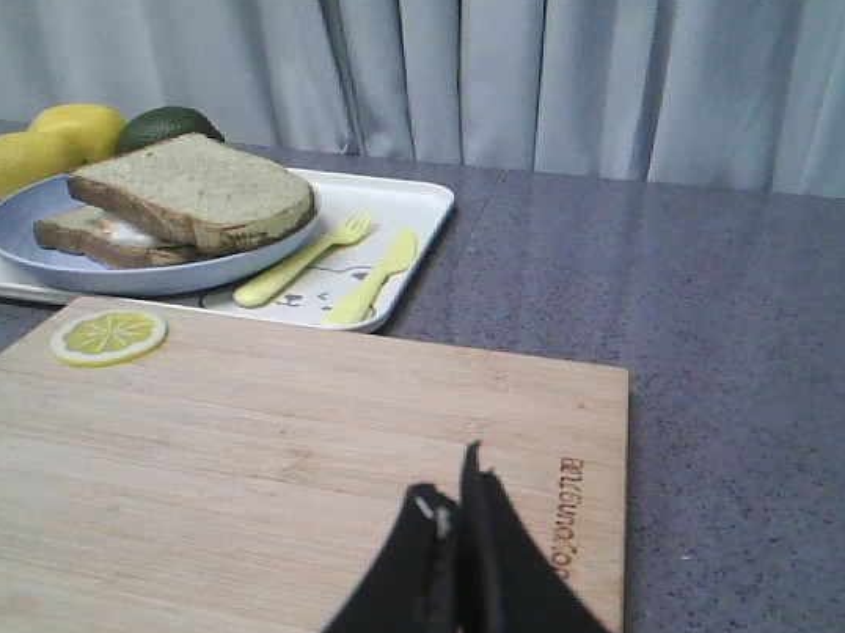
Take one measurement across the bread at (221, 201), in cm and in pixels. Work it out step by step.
Real size ~ 14.3 cm
Edge pixels: (108, 159), (296, 229)
Size in the image = sqrt((296 - 108)**2 + (229 - 159)**2) = 201 px
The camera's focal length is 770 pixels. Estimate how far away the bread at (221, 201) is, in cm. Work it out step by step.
Depth = focal length * real size / size in the image = 770 * 14.3 / 201 = 54.8 cm
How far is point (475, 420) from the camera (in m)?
0.375
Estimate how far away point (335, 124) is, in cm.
77.3
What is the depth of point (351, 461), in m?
0.347
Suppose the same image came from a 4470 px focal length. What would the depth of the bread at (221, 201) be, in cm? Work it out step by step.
Depth = focal length * real size / size in the image = 4470 * 14.3 / 201 = 318.0 cm
